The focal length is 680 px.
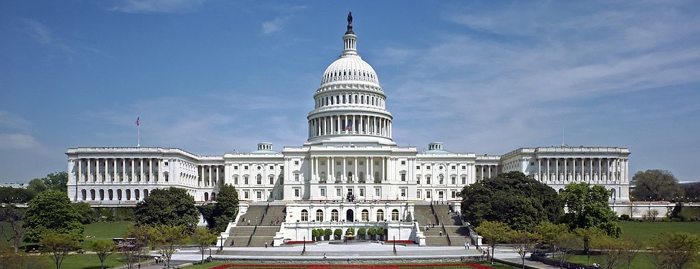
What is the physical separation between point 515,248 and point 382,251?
14.1 metres

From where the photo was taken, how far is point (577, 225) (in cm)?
6756

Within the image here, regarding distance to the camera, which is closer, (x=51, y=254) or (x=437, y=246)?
(x=51, y=254)

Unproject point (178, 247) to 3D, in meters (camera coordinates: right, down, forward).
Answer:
(-19.12, 12.58, 75.38)

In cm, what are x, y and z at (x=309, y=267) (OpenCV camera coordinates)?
(-348, 1139, 5803)

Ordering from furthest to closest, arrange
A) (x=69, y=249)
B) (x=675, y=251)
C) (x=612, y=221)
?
(x=612, y=221)
(x=69, y=249)
(x=675, y=251)

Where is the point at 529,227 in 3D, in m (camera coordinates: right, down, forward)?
(19.96, 10.38, 75.38)

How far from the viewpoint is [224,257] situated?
65.6 m

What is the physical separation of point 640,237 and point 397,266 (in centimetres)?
3160

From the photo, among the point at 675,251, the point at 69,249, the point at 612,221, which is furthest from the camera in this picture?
the point at 612,221

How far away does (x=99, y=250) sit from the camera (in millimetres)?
54469

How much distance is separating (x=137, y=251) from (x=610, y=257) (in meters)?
39.7

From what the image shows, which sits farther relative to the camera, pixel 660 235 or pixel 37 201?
pixel 37 201

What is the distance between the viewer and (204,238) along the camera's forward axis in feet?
212

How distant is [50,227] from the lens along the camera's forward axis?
70188 mm

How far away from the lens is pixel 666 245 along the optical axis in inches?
1828

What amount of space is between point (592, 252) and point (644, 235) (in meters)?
19.3

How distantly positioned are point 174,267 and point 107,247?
18.5 ft

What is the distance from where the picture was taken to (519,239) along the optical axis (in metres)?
64.3

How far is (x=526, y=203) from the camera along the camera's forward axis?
3086 inches

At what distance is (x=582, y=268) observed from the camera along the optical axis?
52.0 meters

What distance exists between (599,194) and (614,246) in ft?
71.6

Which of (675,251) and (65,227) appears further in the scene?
(65,227)
